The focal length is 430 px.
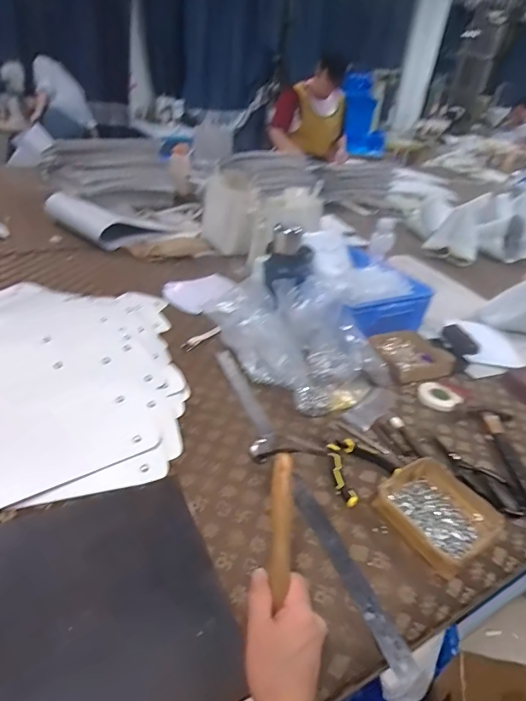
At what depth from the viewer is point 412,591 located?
1.747ft

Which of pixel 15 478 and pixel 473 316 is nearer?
pixel 15 478

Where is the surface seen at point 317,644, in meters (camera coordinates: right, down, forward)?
(0.053, 0.282, 0.414)

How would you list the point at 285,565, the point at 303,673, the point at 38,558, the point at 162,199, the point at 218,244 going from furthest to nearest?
the point at 162,199
the point at 218,244
the point at 38,558
the point at 285,565
the point at 303,673

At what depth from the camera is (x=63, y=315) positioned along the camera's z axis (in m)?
0.85

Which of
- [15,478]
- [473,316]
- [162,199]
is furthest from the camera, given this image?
[162,199]

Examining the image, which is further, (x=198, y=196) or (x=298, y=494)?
(x=198, y=196)

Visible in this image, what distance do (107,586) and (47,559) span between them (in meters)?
0.08

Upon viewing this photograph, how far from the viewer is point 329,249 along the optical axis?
1153 mm

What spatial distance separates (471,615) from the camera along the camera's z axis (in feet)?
3.59

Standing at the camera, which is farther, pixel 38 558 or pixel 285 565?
pixel 38 558

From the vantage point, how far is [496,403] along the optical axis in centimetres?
85.2

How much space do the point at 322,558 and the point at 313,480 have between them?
4.84 inches

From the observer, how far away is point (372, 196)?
2.00 meters

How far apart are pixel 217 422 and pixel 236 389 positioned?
9.5 centimetres

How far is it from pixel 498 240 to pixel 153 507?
148.1cm

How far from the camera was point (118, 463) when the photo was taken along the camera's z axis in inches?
24.82

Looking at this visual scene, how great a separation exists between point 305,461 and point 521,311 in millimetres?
738

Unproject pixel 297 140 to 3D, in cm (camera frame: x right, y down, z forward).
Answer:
(20.7, -125.5, 257.6)

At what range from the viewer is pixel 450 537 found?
591 mm

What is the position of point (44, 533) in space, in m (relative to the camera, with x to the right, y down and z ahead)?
(-0.275, 0.230, 0.543)

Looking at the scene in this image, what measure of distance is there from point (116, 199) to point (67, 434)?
120.0cm

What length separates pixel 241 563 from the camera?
1.778 feet
